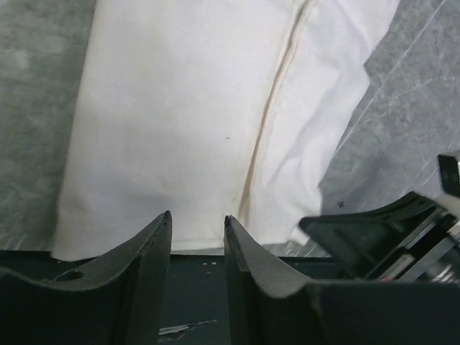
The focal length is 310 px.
the white cloth near (216, 101) depth along approach from fingertips: 0.098 metres
